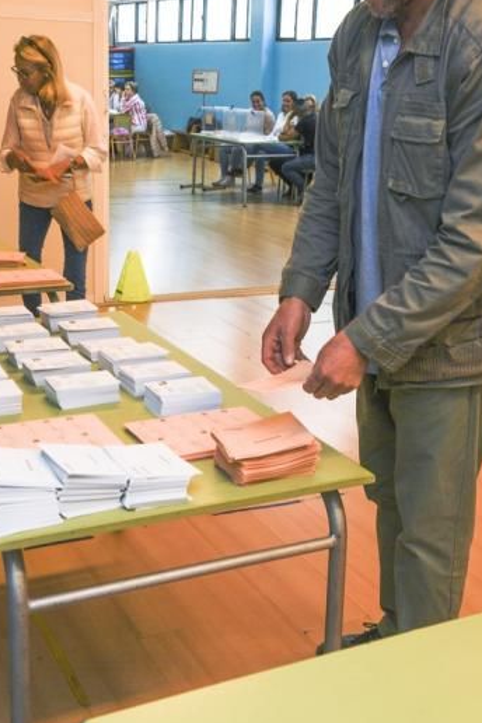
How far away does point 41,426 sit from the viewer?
6.50 feet

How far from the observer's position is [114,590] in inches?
65.0

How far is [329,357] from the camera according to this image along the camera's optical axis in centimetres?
169

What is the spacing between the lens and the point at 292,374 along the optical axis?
1876 mm

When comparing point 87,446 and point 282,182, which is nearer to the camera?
point 87,446

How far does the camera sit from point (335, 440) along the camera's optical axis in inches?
155

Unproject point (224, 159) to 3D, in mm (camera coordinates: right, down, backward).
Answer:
(-204, -2572, -12257)

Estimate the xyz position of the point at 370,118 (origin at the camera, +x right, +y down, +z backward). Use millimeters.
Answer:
(246, -462, -1836)

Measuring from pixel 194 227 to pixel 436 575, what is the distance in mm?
7522

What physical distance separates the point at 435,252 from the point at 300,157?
9627 millimetres

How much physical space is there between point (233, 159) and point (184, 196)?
3.49 ft

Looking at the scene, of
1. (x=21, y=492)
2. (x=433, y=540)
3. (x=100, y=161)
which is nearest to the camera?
(x=21, y=492)

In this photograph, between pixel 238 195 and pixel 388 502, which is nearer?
pixel 388 502

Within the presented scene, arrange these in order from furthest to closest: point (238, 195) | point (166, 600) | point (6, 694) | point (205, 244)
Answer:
point (238, 195) → point (205, 244) → point (166, 600) → point (6, 694)

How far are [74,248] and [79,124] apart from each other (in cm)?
60

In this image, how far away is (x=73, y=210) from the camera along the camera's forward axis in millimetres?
4347

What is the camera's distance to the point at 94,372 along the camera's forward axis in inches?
89.4

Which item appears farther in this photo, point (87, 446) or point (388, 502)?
point (388, 502)

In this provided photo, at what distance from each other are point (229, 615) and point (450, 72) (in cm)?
157

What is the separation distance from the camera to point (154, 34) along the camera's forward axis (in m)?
19.4

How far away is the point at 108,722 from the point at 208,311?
197 inches

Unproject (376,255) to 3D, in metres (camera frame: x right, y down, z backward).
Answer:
(0.26, -0.20, -1.87)

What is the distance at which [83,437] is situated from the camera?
6.31 ft
